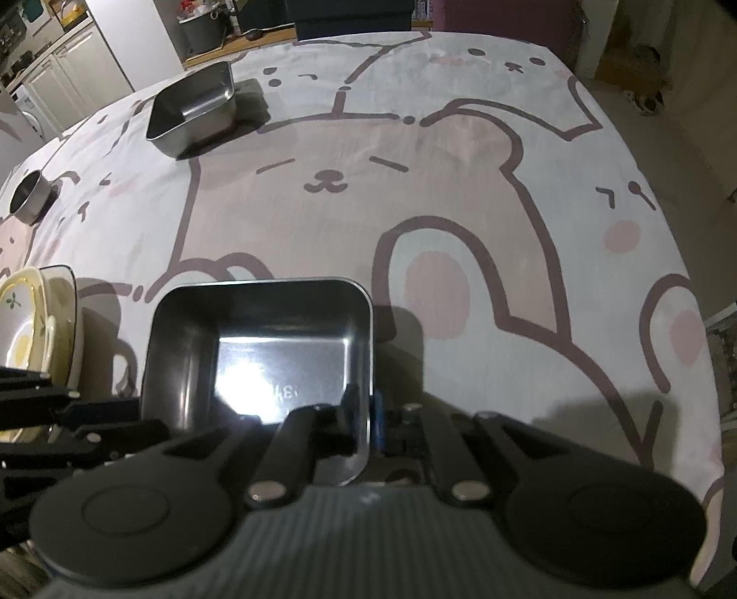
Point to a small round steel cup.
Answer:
(32,198)

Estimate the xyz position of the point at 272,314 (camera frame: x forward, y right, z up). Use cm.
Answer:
(18.3, -5.2, -0.8)

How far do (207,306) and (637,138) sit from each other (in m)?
2.168

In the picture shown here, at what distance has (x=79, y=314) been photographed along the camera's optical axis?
0.206 meters

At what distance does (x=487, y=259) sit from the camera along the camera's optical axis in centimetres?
22.8

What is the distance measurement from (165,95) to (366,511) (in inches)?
18.69

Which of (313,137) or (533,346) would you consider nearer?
(533,346)

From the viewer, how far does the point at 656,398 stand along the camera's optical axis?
6.80 inches

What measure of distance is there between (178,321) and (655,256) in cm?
36.2

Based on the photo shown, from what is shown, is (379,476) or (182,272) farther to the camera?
(182,272)

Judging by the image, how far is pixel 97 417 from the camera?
0.451 ft

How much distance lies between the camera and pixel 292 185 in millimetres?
273

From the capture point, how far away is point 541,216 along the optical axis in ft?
0.786

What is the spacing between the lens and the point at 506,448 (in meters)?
0.067

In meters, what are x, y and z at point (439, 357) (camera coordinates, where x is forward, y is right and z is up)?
(0.204, 0.043, -0.035)

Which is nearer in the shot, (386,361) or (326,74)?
(386,361)

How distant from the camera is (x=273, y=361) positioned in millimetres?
191

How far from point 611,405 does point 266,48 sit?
598 millimetres
